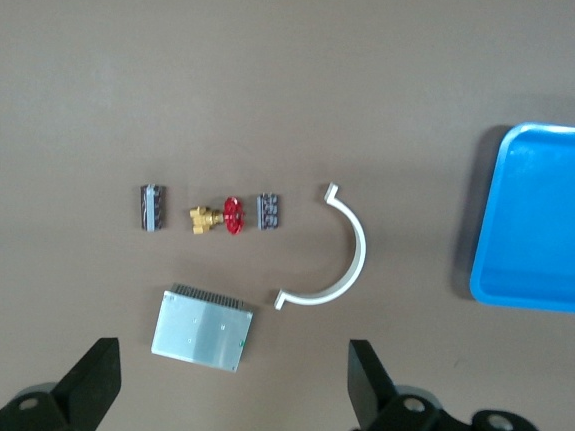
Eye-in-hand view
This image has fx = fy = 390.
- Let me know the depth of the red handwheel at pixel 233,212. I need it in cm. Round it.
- 52 cm
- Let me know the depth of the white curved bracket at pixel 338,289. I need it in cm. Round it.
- 56 cm
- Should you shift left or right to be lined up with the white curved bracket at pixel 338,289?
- Right
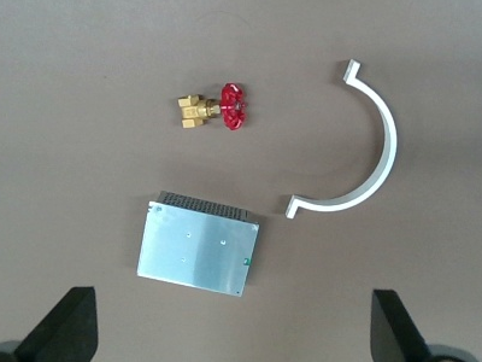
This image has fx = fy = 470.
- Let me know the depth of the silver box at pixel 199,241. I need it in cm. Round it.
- 55 cm
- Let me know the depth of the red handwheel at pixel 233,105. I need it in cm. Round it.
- 51 cm
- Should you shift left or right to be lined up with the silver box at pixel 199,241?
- Left
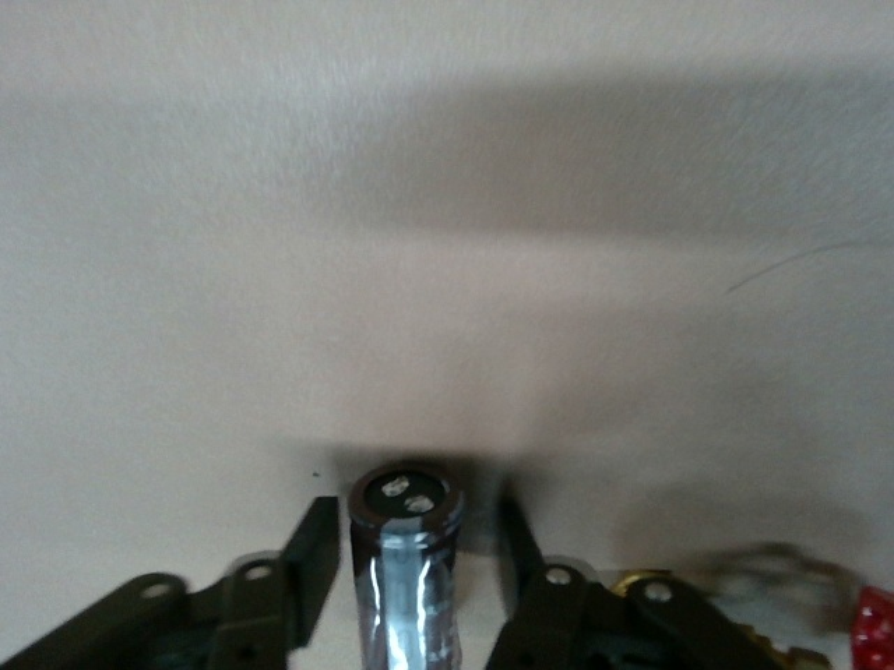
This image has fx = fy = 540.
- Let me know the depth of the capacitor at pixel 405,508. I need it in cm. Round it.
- 13 cm
